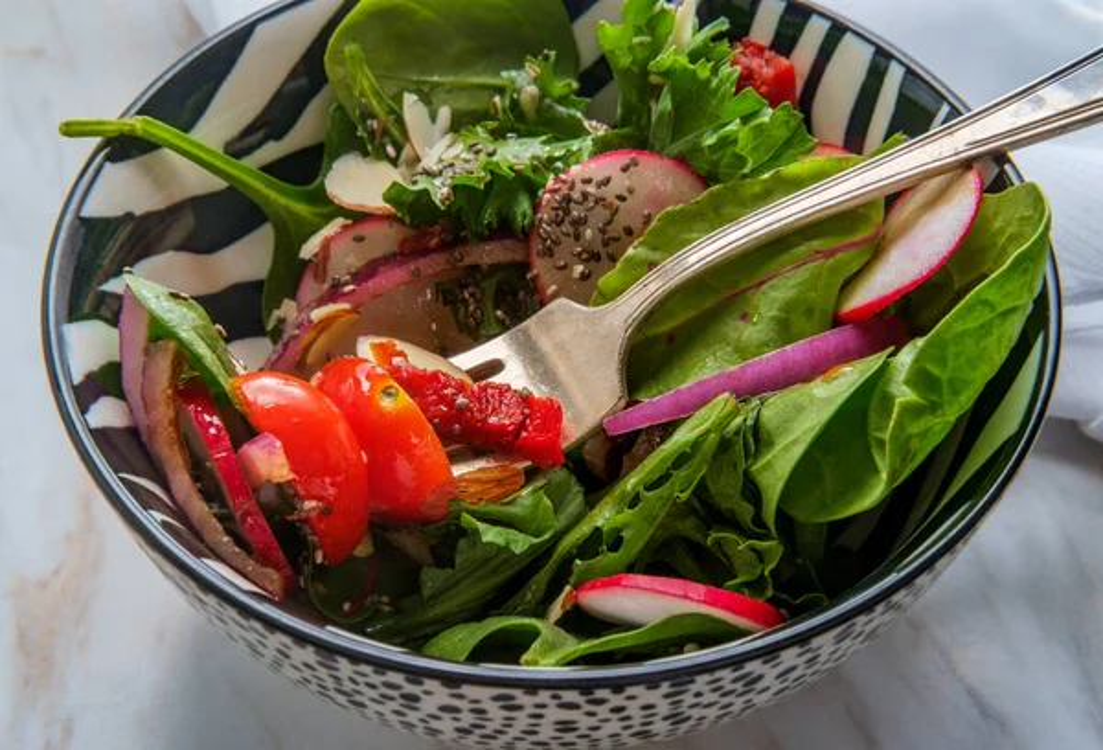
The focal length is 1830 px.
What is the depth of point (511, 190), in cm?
32.9
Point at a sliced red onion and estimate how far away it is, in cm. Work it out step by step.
Position in the image: (769, 374)
Endpoints: (607, 429), (905, 326)
Span in the image = √((905 − 607)² + (429 − 326)²) = 315 px
Physical span ≈ 5.2 cm
Depth = focal length × physical span ÷ span in the image = 1830 × 5.2 ÷ 315 = 30.2 cm
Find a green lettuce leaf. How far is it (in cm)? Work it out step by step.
Position in the image: (905, 390)
Endpoints: (769, 511), (1048, 210)
Span in the image = √((1048 − 769)² + (511 − 210)²) = 410 px
Physical span ≈ 6.3 cm
Depth = focal length × physical span ÷ span in the image = 1830 × 6.3 ÷ 410 = 28.1 cm
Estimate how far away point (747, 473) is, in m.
0.290
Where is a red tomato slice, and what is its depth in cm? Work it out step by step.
Position in the image: (313, 456)
Endpoints: (267, 372), (359, 543)
Span in the image = √((359 − 267)² + (543 − 372)²) = 194 px
Physical span ≈ 3.0 cm
Depth = focal length × physical span ÷ span in the image = 1830 × 3.0 ÷ 194 = 28.3 cm
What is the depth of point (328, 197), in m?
0.351
